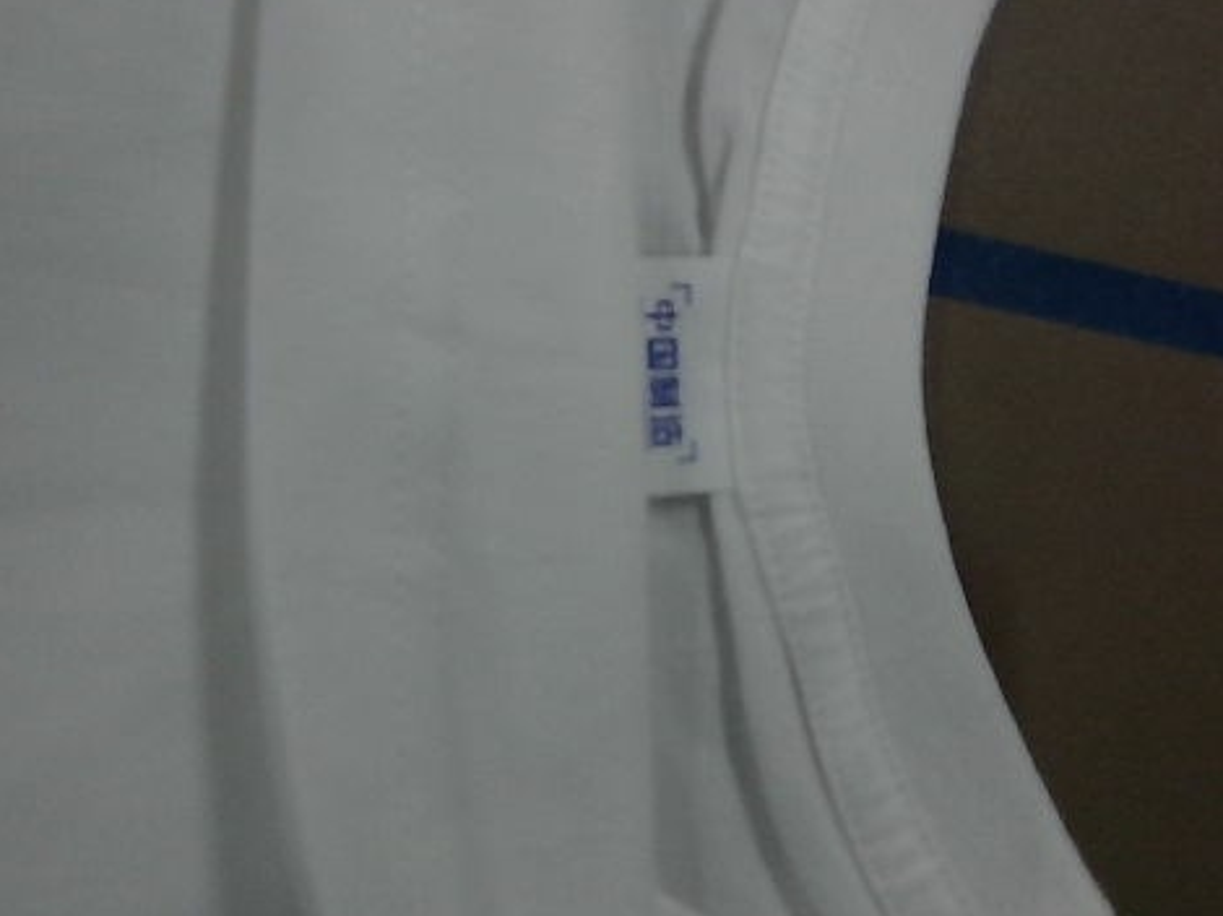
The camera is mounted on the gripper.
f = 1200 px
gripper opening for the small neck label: 0.4 inches
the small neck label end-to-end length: 1.2 inches
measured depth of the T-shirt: 5.5 inches
